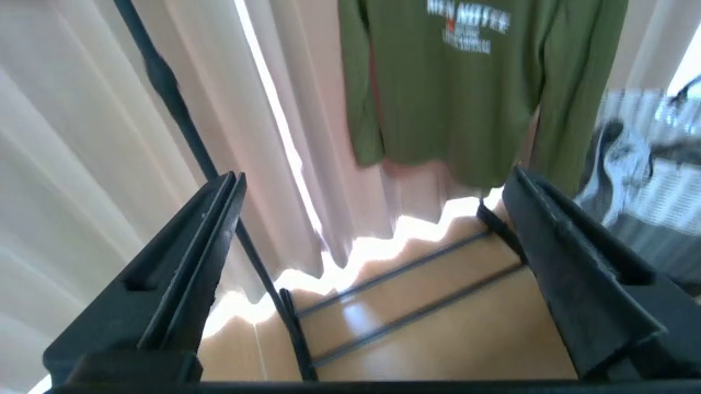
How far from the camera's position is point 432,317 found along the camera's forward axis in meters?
1.046

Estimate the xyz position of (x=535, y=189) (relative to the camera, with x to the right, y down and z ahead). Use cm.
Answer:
(8.8, -0.3, 16.5)

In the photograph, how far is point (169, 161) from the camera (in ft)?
2.478

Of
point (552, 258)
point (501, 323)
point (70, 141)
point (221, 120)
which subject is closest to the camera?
point (552, 258)

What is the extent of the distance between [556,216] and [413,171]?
0.959 m

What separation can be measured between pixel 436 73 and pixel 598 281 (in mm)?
628

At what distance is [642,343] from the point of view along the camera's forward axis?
99 mm

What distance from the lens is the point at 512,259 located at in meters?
1.136

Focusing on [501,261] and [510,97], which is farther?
[501,261]

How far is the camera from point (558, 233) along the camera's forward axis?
0.466 feet

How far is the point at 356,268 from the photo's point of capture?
1177 mm

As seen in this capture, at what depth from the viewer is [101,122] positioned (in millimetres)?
641

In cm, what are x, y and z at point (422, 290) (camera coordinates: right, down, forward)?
(24.0, 29.6, 111.1)

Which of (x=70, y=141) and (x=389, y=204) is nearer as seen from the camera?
(x=70, y=141)

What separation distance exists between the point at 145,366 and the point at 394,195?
3.333ft

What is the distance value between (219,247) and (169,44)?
0.619m

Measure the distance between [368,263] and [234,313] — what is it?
46.0cm

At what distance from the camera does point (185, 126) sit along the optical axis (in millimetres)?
525

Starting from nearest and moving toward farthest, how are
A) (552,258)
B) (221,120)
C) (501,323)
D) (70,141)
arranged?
1. (552,258)
2. (70,141)
3. (221,120)
4. (501,323)

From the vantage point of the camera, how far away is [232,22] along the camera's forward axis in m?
0.630

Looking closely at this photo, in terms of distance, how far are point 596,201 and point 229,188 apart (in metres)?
0.847

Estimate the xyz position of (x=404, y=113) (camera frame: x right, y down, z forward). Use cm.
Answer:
(12.7, -17.6, 76.6)

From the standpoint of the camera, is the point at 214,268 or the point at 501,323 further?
the point at 501,323
